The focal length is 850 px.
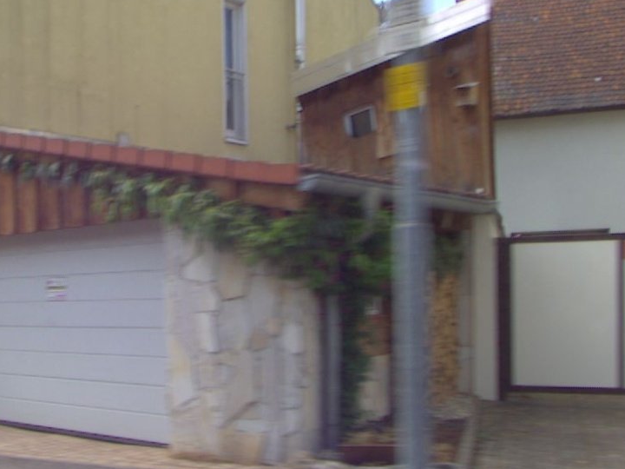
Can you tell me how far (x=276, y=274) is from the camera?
6.71 metres

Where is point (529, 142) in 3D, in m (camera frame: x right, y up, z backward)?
(5.79, 2.38, -25.68)

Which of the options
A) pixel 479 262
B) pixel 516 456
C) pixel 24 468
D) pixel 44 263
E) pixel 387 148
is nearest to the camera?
pixel 24 468

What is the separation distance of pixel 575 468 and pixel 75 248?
477 centimetres

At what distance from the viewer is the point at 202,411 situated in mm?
6875

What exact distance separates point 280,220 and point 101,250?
2.32 m

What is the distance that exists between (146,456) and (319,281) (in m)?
2.11

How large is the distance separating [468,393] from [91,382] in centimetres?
433

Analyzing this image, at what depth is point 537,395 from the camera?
10.3 metres

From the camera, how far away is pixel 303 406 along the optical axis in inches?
260

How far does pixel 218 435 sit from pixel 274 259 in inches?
58.1

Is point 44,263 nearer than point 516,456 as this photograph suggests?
No

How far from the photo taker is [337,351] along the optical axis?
6.92m

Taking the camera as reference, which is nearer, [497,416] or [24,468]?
[24,468]

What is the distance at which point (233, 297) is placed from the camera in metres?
6.84

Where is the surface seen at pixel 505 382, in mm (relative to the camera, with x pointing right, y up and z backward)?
(2058, -1569, -9837)

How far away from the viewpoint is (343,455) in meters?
6.70

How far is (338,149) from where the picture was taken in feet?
42.0

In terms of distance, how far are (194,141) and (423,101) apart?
9.81 m

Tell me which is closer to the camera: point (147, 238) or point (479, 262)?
point (147, 238)

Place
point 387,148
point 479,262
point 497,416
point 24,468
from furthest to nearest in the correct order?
point 387,148 → point 479,262 → point 497,416 → point 24,468

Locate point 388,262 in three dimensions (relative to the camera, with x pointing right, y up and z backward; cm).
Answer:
(56, -22, -690)

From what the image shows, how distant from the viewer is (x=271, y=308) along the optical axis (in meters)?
6.76
